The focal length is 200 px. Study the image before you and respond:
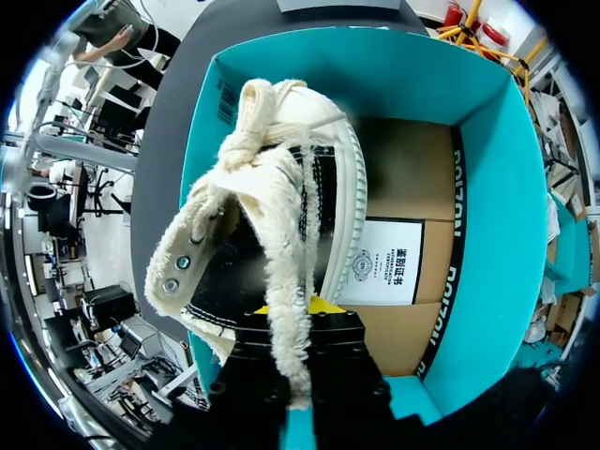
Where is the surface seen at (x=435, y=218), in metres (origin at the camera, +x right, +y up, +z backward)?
(0.173, 0.006, -0.214)

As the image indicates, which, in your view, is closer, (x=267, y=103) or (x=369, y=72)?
(x=267, y=103)

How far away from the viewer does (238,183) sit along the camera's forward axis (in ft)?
0.287

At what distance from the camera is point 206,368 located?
0.427 ft

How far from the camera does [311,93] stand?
103 mm

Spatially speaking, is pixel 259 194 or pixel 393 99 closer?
pixel 259 194

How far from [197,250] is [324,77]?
19.0 centimetres

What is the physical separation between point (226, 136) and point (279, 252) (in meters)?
0.132

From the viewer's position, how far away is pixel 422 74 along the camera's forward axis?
0.397 ft

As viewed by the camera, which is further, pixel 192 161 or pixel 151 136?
pixel 151 136

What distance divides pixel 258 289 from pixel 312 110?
10.6cm

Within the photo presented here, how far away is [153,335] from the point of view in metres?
1.137

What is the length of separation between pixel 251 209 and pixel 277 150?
36mm

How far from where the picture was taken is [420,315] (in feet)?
0.707

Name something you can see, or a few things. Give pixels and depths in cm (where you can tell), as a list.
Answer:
- sneaker [282, 179]: 9.0 cm
- shoebox [487, 187]

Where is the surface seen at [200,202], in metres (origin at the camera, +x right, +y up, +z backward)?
(-0.052, 0.010, -0.091)

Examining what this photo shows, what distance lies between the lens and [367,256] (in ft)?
0.779

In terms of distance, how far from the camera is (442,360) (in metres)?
0.164
